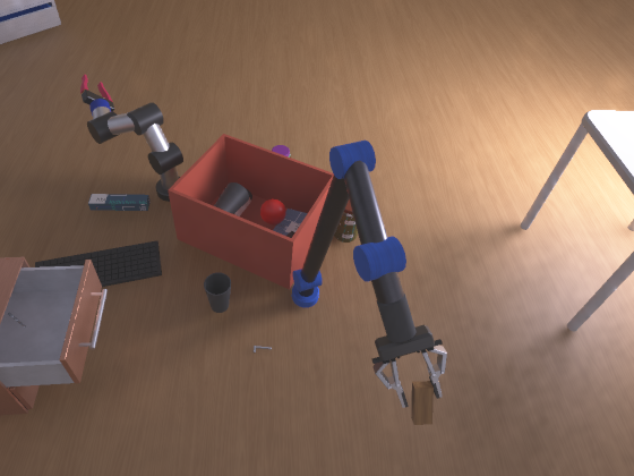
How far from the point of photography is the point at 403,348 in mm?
822

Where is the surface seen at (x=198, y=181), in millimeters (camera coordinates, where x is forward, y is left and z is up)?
(1470, 371, 176)

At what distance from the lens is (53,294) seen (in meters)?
1.191

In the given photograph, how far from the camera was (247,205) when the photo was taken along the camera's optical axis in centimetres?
158.4

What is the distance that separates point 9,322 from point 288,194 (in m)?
0.863

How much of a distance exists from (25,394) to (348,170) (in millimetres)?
909

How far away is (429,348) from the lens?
84.0cm

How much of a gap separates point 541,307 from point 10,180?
5.843 ft

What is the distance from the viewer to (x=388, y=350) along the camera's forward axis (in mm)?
822

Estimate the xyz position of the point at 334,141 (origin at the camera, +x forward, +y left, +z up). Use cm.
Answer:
(189.3, -6.9, 38.7)

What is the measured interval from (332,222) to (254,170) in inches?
24.41

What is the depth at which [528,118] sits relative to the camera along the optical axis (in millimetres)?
2105

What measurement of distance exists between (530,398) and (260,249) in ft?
2.610

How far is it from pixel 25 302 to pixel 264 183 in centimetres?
77.7

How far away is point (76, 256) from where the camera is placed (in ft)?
4.618

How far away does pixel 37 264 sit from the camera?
4.517 feet

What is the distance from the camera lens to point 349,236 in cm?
153.1

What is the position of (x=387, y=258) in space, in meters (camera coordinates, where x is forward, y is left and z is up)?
(0.766, -0.110, -0.032)
